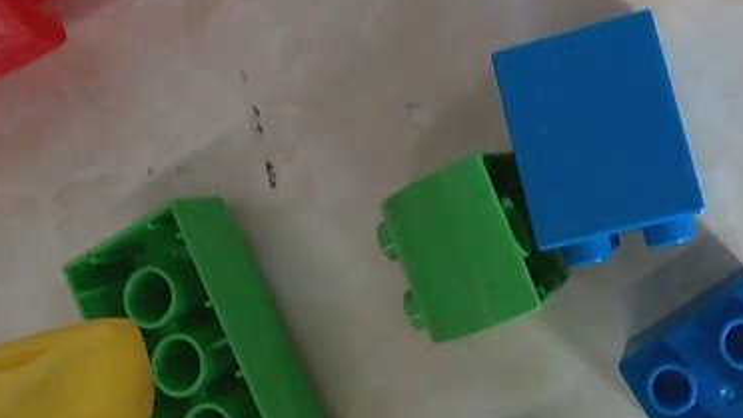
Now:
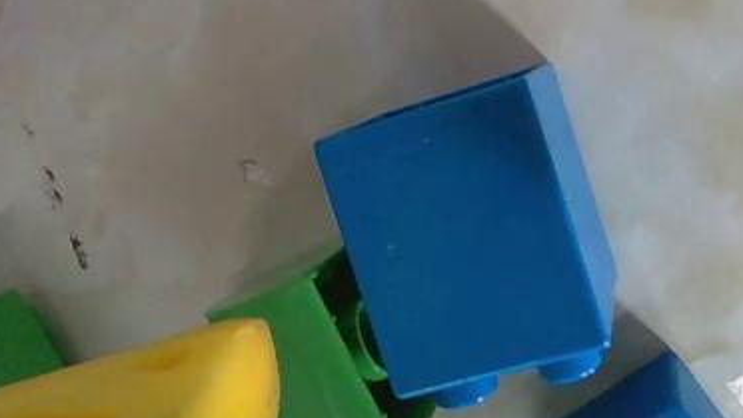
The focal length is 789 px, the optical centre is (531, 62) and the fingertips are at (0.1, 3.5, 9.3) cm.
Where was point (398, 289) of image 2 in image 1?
[548, 159]
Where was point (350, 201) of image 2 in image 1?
[516, 96]
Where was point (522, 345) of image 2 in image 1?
[637, 204]
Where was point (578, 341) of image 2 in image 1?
[680, 203]
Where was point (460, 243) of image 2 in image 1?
[596, 127]
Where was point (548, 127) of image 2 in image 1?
[663, 53]
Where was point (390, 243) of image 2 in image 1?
[544, 127]
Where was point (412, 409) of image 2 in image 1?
[547, 263]
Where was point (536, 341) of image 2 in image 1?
[648, 201]
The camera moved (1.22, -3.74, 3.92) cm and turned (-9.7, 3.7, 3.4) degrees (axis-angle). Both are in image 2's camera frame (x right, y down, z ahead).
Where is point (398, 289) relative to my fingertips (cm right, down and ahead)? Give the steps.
In image 1: (548, 159)
Lens distortion: small
Without the rotation = (548, 159) rotated by (9.7, -3.7, -3.4) degrees = (499, 25)
Disparity in y = 25 − 289 = -264 px
Pixels from centre = 25 − 62 = -37 px
Depth = (focal length × move down − pixels from centre × move ahead) ÷ disparity = (789 × (-3.74) − (-37) × 3.92) ÷ (-264) = (-2950.86 − (-145.04)) ÷ (-264) = -2805.82 ÷ (-264) = 10.6 cm
Right of the camera = (x − centre x) × depth ÷ focal length = (398 − 531) × 10.6 ÷ 789 = -1.8 cm
Down from the camera = (y − centre y) × depth ÷ focal length = (289 − 62) × 10.6 ÷ 789 = 3.0 cm
From the fingertips = (right, down, depth) − fingertips = (-1.8, 3.0, 10.6) − (0.1, 3.5, 9.3) = (-1.9, -0.5, 1.3) cm
Would the fingertips close on that exact spot? maybe
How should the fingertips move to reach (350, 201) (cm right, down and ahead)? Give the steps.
In image 1: (516, 96)
Lens distortion: small
Without the rotation = (516, 96) rotated by (9.7, -3.7, -3.4) degrees = (463, -36)
Disparity in y = -36 − 201 = -237 px
Pixels from centre = -36 − 62 = -98 px
Depth = (focal length × move down − pixels from centre × move ahead) ÷ disparity = (789 × (-3.74) − (-98) × 3.92) ÷ (-237) = (-2950.86 − (-384.16)) ÷ (-237) = -2566.7 ÷ (-237) = 10.8 cm
Right of the camera = (x − centre x) × depth ÷ focal length = (350 − 531) × 10.8 ÷ 789 = -2.5 cm
Down from the camera = (y − centre y) × depth ÷ focal length = (201 − 62) × 10.8 ÷ 789 = 1.9 cm
From the fingertips = (right, down, depth) − fingertips = (-2.5, 1.9, 10.8) − (0.1, 3.5, 9.3) = (-2.6, -1.6, 1.5) cm
Would the fingertips close on that exact spot? no
